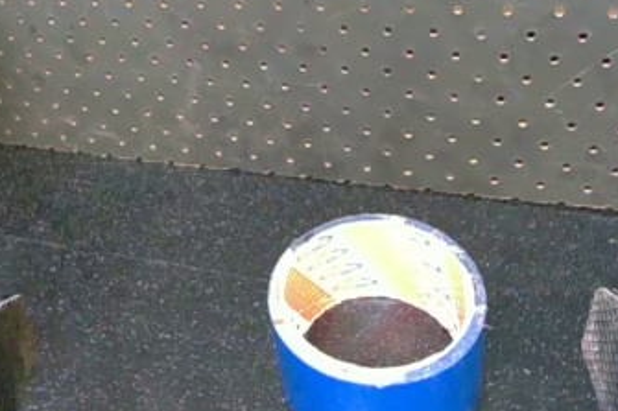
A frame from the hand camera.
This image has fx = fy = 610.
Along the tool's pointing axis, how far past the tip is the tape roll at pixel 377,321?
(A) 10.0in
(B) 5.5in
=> B
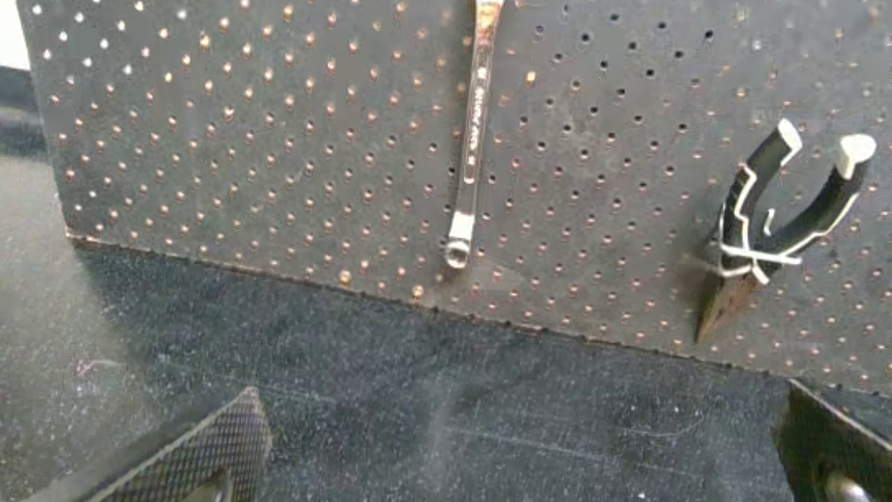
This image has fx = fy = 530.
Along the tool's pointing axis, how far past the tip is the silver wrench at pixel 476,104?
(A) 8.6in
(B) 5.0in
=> A
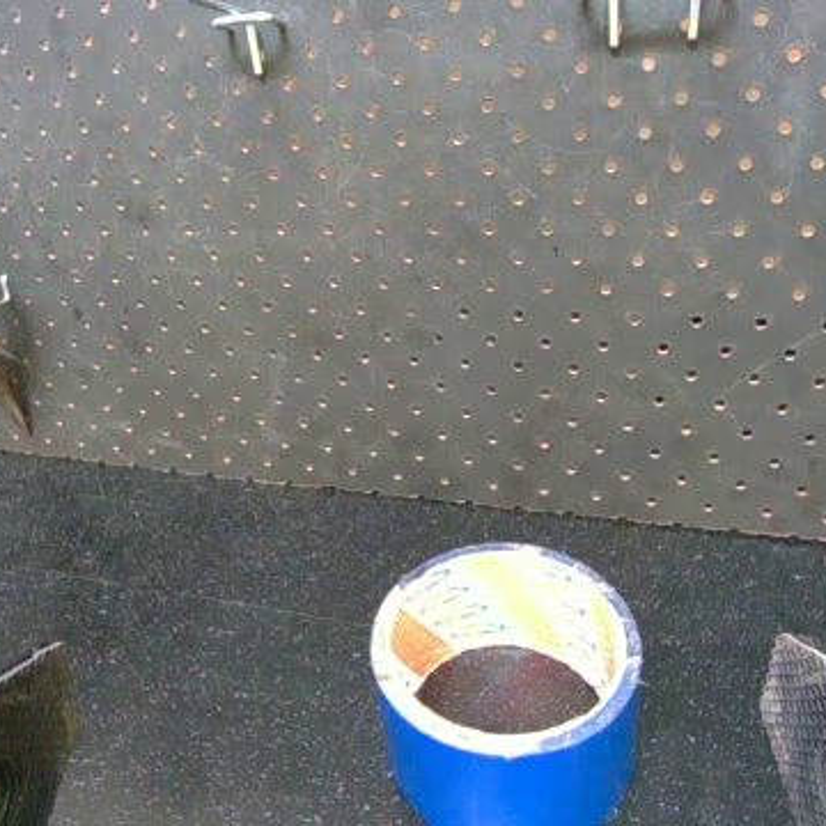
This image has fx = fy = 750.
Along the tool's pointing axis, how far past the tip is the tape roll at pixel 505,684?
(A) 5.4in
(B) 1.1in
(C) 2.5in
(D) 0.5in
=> A
